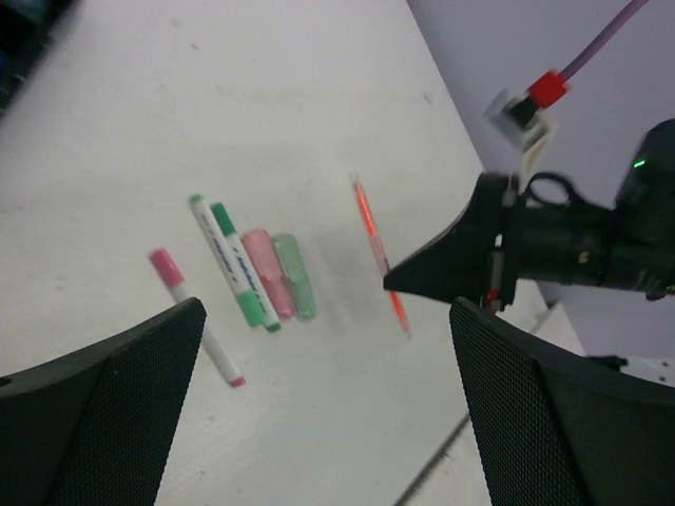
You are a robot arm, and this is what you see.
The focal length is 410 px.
As seen from the wrist camera, should the stubby pink marker at x=258, y=247 be pushed left or right so that it lines up with the gripper? Answer: Right
Left or right: which way does the stubby pink marker at x=258, y=247 travel to reach the thin orange pen at x=375, y=242 in this shot? Answer: Right
